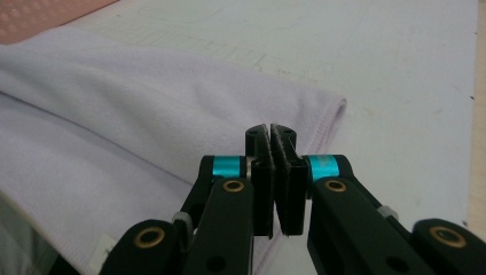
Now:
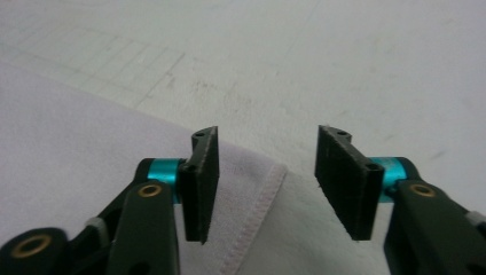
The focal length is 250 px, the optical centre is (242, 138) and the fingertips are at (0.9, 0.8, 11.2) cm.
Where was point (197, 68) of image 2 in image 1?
[276, 62]
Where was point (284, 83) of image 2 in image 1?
[338, 73]
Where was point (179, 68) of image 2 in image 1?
[263, 62]
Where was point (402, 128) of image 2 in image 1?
[415, 98]
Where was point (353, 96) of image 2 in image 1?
[383, 82]
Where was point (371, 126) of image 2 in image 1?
[396, 96]
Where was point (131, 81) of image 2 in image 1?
[229, 68]
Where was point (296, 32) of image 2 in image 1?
[342, 45]
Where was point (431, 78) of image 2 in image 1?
[432, 74]
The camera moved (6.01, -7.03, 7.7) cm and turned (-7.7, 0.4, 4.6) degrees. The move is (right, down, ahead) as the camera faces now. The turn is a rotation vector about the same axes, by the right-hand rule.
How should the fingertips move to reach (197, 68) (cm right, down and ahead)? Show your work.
Match in image 1: (276, 62)
Lens distortion: small
Corrected for the turn = (276, 62) rotated by (7.7, -0.4, -4.6) degrees = (268, 21)
Shift in x = 268 - 197 = 71 px
Pixels from centre = 268 - 242 = 26 px
Depth = (focal length * move right - pixels from centre * move ahead) / shift = (250 * 6.01 - 26 * 7.7) / 71 = (1502.5 - 200.2) / 71 = 1302.3 / 71 = 18.3 cm
Right of the camera = (x - centre x) * depth / focal length = (197 - 242) * 18.3 / 250 = -3.3 cm
Down from the camera = (y - centre y) * depth / focal length = (68 - 138) * 18.3 / 250 = -5.1 cm
From the fingertips = (right, down, depth) - fingertips = (-3.3, -5.1, 18.3) - (0.9, 0.8, 11.2) = (-4.2, -5.9, 7.1) cm
Would the fingertips close on that exact spot? no
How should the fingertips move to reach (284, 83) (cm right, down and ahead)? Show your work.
Match in image 1: (338, 73)
Lens distortion: small
Corrected for the turn = (338, 73) rotated by (7.7, -0.4, -4.6) degrees = (333, 28)
Shift in y = 28 - 83 = -55 px
Pixels from centre = 28 - 138 = -110 px
Depth = (focal length * move down - pixels from centre * move ahead) / shift = (250 * (-7.03) - (-110) * 7.7) / (-55) = (-1757.5 - (-847)) / (-55) = -910.5 / (-55) = 16.6 cm
Right of the camera = (x - centre x) * depth / focal length = (284 - 242) * 16.6 / 250 = 2.8 cm
Down from the camera = (y - centre y) * depth / focal length = (83 - 138) * 16.6 / 250 = -3.7 cm
From the fingertips = (right, down, depth) - fingertips = (2.8, -3.7, 16.6) - (0.9, 0.8, 11.2) = (1.9, -4.5, 5.4) cm
Would the fingertips close on that exact spot? no
